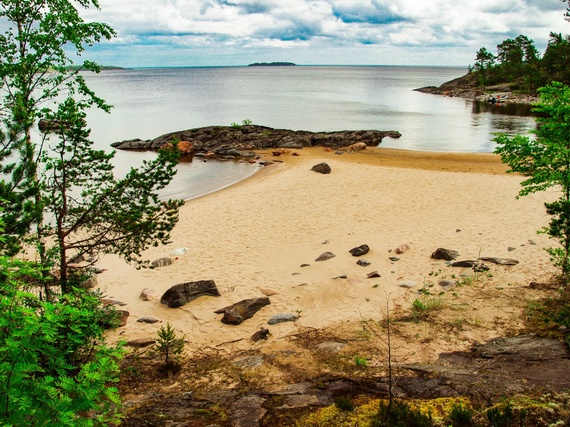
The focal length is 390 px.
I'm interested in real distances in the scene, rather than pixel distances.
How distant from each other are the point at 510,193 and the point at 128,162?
29526mm

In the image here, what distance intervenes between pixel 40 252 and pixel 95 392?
428 centimetres

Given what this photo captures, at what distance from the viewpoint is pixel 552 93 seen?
32.3 ft

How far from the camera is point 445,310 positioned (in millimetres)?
9664

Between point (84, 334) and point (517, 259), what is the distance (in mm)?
12603

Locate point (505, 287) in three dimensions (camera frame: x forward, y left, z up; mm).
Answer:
(10655, -6108, -2037)

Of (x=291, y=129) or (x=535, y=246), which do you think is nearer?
(x=535, y=246)

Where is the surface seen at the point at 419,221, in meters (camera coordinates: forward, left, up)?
(16.80, -5.89, -0.33)

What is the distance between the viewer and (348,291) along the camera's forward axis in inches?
444

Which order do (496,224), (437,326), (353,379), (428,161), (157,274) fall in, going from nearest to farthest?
(353,379)
(437,326)
(157,274)
(496,224)
(428,161)

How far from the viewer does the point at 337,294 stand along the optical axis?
440 inches

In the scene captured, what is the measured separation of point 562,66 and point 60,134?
73770mm

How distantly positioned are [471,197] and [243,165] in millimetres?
18333

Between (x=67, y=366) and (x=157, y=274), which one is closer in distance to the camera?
(x=67, y=366)

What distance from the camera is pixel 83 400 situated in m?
3.51

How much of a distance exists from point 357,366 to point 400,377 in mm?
963

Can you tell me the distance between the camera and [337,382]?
6.52 m

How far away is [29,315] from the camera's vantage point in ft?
11.2

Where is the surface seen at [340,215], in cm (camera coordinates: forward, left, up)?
(1777, -256, -10)

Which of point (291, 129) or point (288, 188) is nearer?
point (288, 188)

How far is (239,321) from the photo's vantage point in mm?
9935

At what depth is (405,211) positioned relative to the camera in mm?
18118

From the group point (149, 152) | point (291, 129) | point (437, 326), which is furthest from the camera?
point (291, 129)
